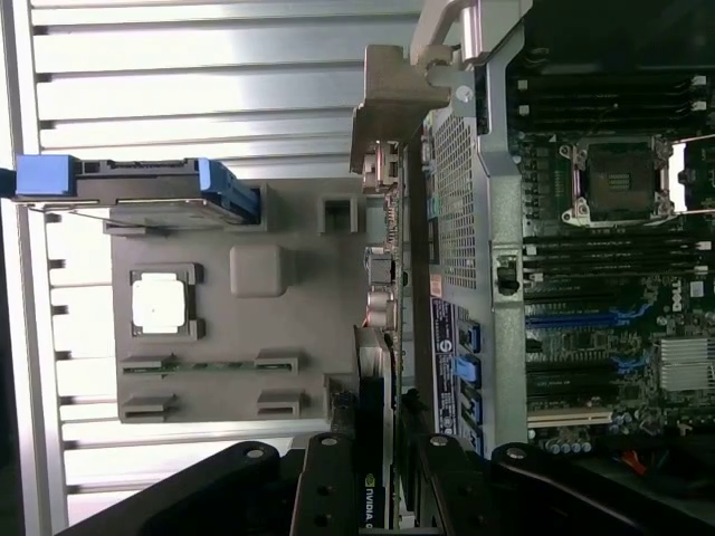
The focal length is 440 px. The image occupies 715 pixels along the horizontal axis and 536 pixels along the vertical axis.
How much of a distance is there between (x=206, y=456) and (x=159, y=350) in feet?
0.34

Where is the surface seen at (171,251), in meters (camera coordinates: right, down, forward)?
(-0.158, -0.018, 0.374)

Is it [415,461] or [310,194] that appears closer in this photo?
[415,461]

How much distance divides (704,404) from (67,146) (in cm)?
60.0

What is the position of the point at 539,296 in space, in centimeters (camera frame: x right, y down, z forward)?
(15.4, 2.0, 37.0)

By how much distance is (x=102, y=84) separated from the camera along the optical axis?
1.239ft

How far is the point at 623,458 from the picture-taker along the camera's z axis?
1.151 feet

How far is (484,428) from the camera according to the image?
237 mm

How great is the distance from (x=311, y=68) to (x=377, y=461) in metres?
0.34

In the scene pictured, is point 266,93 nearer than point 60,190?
No

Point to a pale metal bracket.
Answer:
[385,106]

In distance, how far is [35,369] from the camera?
0.38m

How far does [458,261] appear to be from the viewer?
282 mm

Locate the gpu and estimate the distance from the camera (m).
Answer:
[371, 414], 0.135 m

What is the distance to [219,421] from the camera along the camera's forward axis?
1.246 feet

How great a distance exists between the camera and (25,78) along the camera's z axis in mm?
374

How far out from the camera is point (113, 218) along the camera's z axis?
0.29 metres

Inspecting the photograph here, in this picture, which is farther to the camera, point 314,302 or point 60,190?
point 314,302

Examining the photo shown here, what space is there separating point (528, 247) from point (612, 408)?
161mm
